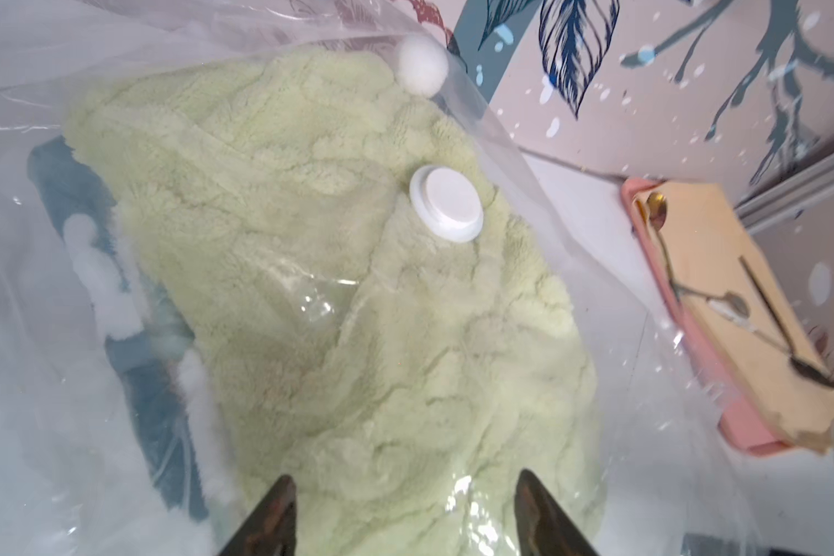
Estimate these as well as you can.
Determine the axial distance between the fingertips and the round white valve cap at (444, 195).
About 157 millimeters.
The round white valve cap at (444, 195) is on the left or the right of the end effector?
Right.
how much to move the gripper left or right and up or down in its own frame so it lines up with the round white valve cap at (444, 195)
25 millimeters to the right, 28 millimeters up.
